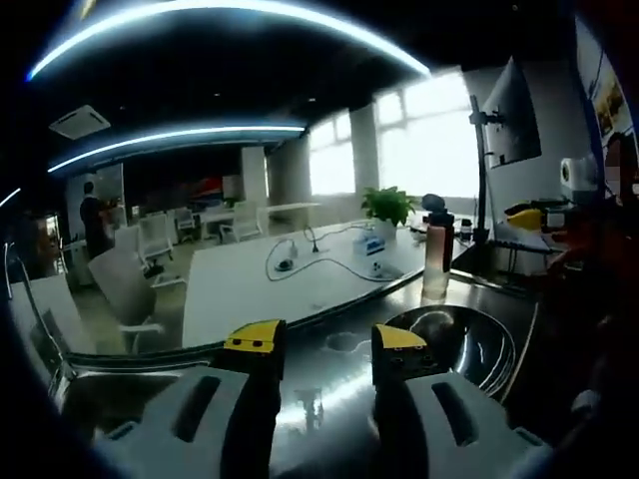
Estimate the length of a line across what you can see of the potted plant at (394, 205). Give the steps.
Real size: about 26.2 cm
Edges: (372, 217), (409, 199)
Apparent size = sqrt((409 - 372)^2 + (217 - 199)^2) = 41 px
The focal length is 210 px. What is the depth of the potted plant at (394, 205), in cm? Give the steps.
Distance from the camera = focal length * real size / apparent size = 210 * 26.2 / 41 = 134.2 cm
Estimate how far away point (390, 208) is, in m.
1.232
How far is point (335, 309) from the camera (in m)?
0.468
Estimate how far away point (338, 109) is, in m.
4.053
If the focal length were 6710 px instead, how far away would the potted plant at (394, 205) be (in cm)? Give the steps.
Distance from the camera = focal length * real size / apparent size = 6710 * 26.2 / 41 = 4287.9 cm
